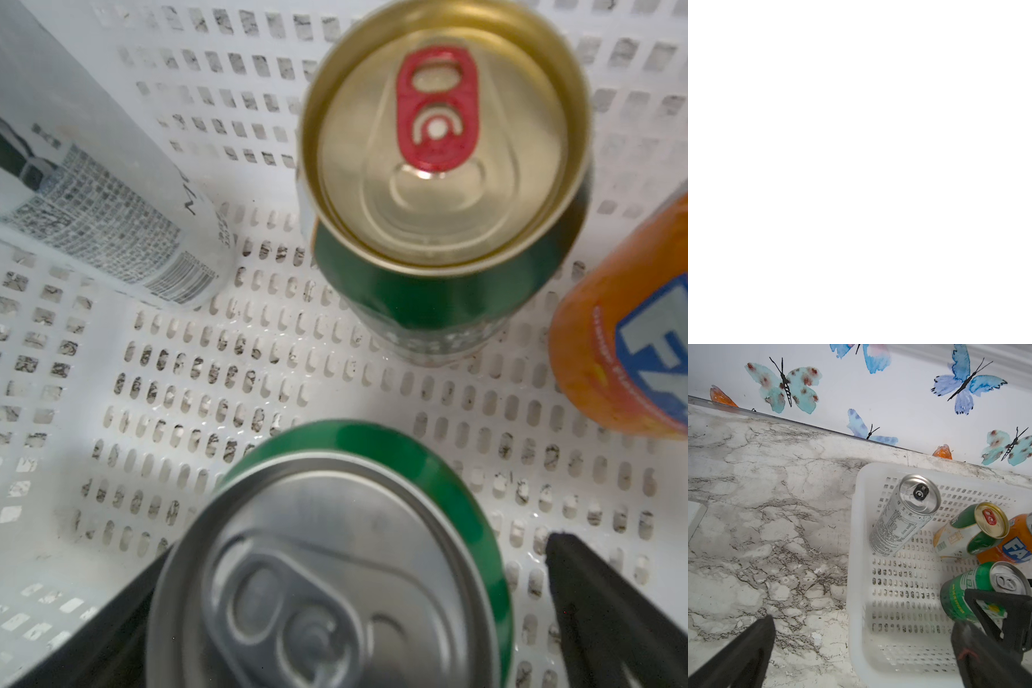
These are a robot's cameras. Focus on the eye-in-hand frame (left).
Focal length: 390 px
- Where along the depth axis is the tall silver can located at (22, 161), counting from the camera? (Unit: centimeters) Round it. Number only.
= 10
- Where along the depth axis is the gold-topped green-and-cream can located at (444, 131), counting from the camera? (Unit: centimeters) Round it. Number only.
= 6
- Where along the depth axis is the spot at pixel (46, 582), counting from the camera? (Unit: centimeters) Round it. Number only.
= 17
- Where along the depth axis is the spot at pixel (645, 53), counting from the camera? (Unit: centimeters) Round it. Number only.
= 11
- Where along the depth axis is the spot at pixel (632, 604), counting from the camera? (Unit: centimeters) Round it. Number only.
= 7
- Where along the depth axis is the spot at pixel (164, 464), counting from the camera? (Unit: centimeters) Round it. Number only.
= 18
